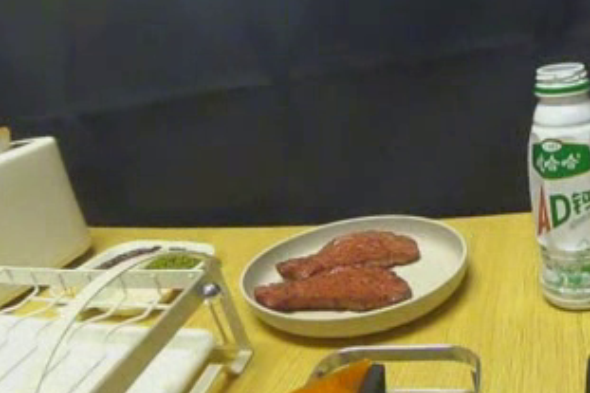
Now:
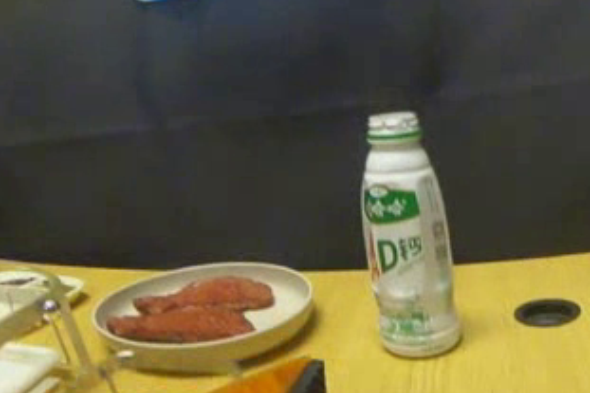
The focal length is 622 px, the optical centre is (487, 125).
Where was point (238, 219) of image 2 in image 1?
[373, 168]
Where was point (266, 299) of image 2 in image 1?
[412, 252]
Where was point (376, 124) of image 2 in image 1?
[545, 77]
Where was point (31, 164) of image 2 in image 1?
[144, 126]
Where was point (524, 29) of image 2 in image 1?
out of view
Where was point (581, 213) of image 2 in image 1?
out of view
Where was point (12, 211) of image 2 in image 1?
[128, 176]
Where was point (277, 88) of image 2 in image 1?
[405, 34]
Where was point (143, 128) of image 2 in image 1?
[263, 81]
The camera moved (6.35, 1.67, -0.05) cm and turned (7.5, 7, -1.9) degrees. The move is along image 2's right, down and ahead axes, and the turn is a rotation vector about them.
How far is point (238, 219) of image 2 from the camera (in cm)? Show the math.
Same point in image 1: (373, 168)
Lens distortion: too large to triangulate
Estimated depth: about 66.3 cm
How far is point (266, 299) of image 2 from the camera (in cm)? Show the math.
Same point in image 1: (412, 252)
Lens distortion: too large to triangulate
Estimated depth: about 51.4 cm
